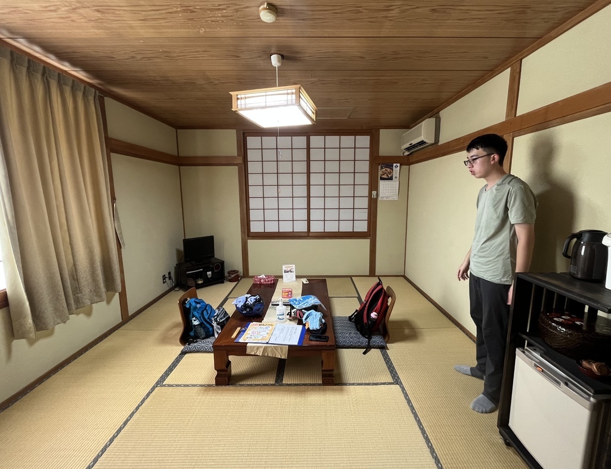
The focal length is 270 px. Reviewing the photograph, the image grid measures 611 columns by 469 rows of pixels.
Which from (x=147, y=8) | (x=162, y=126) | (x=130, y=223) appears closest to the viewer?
(x=147, y=8)

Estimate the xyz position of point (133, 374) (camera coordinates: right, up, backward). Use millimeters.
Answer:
(-1366, -1117, -2168)

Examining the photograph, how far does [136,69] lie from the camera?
2.28 meters

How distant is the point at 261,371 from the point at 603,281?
216 cm

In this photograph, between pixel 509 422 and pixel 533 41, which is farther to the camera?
pixel 533 41

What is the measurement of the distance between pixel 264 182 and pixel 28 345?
10.9ft

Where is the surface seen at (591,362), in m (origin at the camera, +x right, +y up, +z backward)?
(1.20, -0.54, -1.14)

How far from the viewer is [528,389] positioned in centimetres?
135

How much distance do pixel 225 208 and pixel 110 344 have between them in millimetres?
2481

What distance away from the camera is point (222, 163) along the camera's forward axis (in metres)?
4.38

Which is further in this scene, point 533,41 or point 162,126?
point 162,126

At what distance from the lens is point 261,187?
457 centimetres

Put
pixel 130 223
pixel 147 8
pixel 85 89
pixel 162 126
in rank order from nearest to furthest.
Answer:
pixel 147 8 → pixel 85 89 → pixel 130 223 → pixel 162 126

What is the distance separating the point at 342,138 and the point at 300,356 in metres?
3.39

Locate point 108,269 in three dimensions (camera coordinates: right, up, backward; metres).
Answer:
(-1.97, -0.35, -2.73)

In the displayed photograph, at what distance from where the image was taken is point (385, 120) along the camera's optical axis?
3941mm

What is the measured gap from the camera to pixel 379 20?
1.64 m

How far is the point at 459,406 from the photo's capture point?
181 cm

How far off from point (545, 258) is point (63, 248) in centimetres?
360

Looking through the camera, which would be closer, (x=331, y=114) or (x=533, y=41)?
(x=533, y=41)

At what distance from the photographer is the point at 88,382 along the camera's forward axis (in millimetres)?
2080

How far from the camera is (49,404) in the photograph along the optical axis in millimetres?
1862

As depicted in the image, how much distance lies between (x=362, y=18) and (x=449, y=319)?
2.94 m
